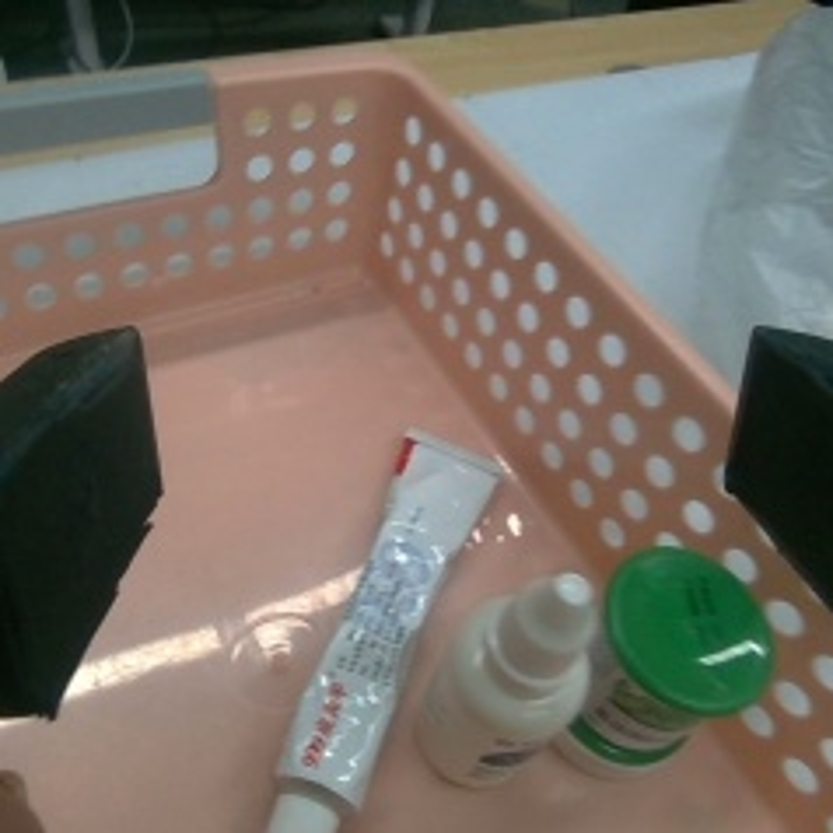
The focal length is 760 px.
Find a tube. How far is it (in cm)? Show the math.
Position in the image: (383, 621)
Opposite edges: (337, 632), (412, 662)
Apparent size = √((412 − 337)² + (662 − 632)²) = 81 px
Physical size ≈ 2.1 cm
Depth = focal length × physical size ÷ apparent size = 760 × 2.1 ÷ 81 = 19.7 cm
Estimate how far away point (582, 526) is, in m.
0.231
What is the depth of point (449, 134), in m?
0.234
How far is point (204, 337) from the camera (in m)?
0.267
